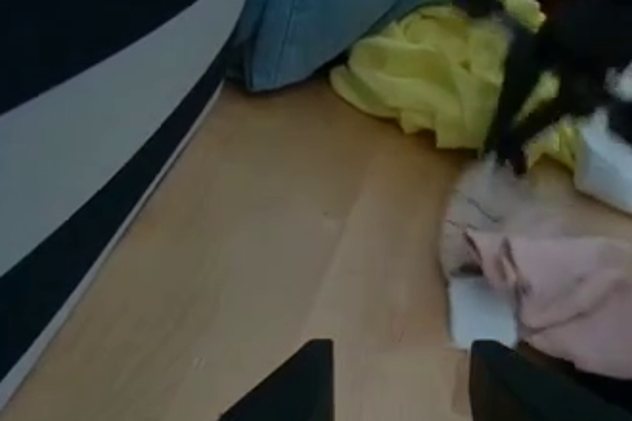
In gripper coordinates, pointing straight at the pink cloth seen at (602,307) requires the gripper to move down.
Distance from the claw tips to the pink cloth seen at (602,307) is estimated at 11.0 in.
